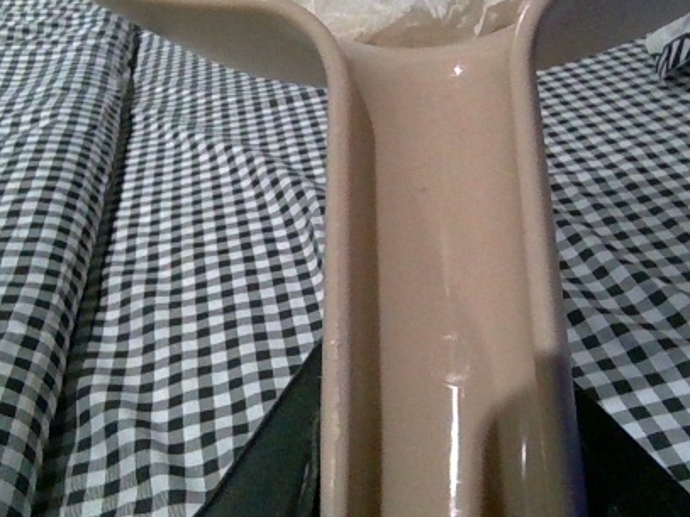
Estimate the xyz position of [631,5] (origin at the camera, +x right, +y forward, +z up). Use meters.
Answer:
(0.044, 0.101, 0.039)

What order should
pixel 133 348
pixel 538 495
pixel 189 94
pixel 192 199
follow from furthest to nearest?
pixel 189 94 > pixel 192 199 > pixel 133 348 > pixel 538 495

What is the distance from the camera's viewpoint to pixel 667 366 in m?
0.43

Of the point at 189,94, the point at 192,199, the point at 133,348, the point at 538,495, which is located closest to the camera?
the point at 538,495

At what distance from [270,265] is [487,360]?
0.52m

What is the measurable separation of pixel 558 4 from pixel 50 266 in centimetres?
50.7

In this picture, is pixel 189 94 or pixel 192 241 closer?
pixel 192 241

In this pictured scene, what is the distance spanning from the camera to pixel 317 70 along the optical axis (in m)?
0.10

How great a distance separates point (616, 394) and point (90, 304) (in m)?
0.41

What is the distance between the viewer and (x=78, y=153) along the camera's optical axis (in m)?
0.69

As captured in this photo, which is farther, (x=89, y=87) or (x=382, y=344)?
(x=89, y=87)

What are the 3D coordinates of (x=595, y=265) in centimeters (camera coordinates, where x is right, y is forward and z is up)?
(19.4, 51.7, -0.5)

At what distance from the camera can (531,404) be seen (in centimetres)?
7.5

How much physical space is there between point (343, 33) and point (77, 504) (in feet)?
1.27

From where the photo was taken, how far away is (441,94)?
99 mm

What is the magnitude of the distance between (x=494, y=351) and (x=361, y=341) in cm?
1.6

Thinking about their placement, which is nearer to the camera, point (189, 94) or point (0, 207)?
point (0, 207)

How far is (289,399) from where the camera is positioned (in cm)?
8.2

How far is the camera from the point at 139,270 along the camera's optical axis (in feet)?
2.02

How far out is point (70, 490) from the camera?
1.413ft

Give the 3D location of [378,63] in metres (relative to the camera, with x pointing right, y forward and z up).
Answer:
(0.005, 0.103, 0.030)

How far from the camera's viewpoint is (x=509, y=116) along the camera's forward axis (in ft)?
0.29

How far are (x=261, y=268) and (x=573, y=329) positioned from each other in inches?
10.54
